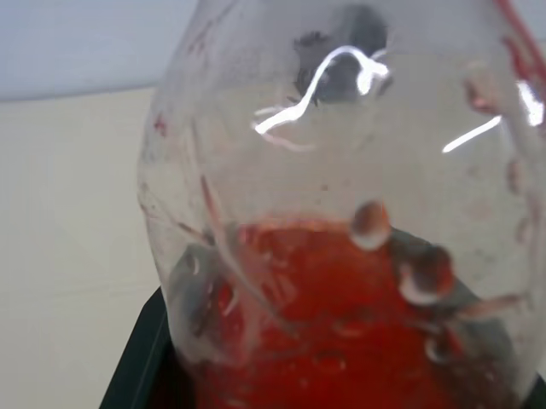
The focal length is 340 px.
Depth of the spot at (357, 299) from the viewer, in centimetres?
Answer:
The distance between the lens and the spot at (357, 299) is 10.3 centimetres.
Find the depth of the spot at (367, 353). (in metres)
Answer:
Relative to the camera, the spot at (367, 353) sits at a depth of 0.081 metres.
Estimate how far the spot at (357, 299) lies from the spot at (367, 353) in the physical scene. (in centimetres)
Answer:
Straight-line distance, the spot at (367, 353) to the spot at (357, 299): 2.3 centimetres.
